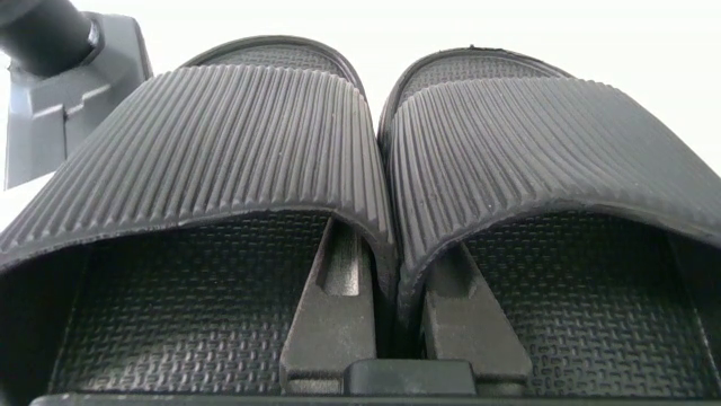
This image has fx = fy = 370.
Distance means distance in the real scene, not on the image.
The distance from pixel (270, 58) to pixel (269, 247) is 10.6 centimeters.
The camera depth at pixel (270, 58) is 17.5 centimeters.
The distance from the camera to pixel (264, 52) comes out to 17.9 centimeters.
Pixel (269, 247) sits 11.0 centimeters from the camera.
